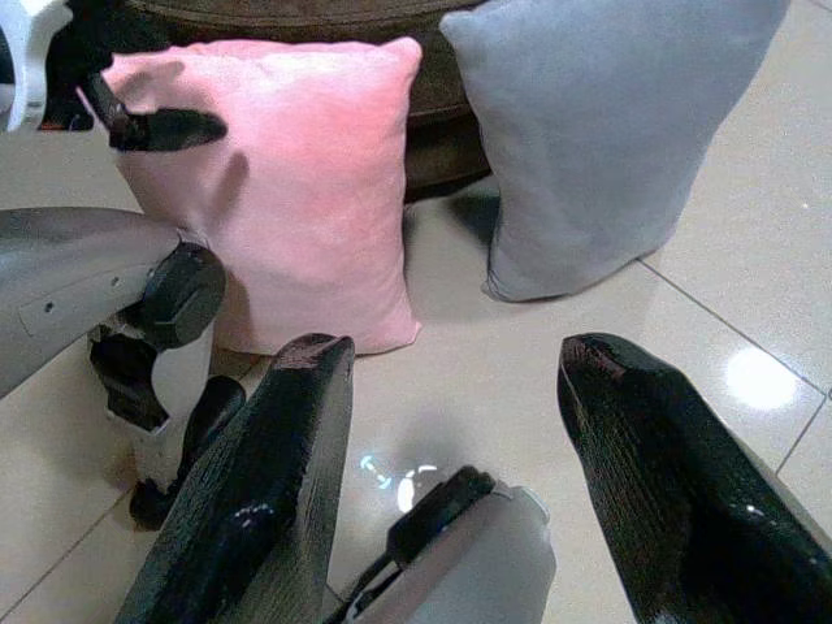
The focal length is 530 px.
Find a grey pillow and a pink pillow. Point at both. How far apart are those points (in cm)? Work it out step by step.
Grey pillow: at (602, 98), depth ≈ 39.3 cm
Pink pillow: at (295, 198), depth ≈ 40.8 cm
Gap in the image plane ≈ 24.2 cm
Depth gap = 40.8 − 39.3 = 1.5 cm
Distance = √(gap in the image plane² + depth gap²) = √(24.2² + 1.5²) = 24.2 cm
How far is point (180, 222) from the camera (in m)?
0.43
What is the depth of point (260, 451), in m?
0.06
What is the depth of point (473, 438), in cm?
63.3
